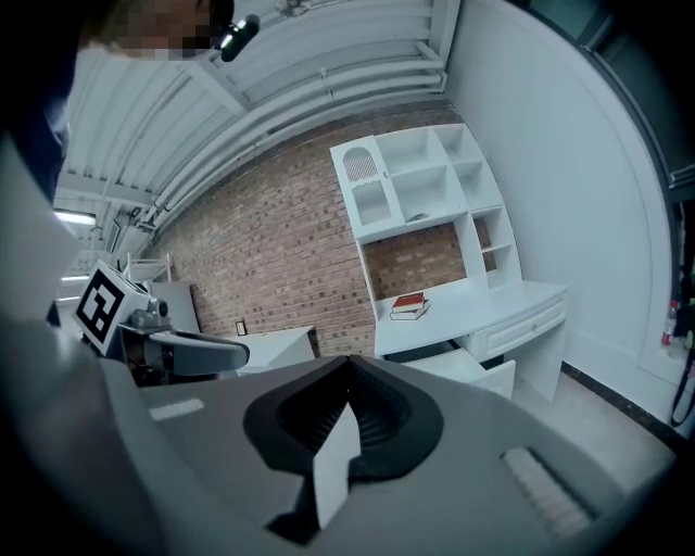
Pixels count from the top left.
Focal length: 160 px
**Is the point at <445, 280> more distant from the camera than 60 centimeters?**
Yes

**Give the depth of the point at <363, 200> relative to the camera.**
91.4 centimeters

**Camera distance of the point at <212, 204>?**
146.0 centimeters

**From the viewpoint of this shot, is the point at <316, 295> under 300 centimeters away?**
Yes

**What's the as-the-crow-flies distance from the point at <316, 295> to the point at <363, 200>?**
79.5 centimeters

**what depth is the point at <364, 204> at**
91.5 centimeters

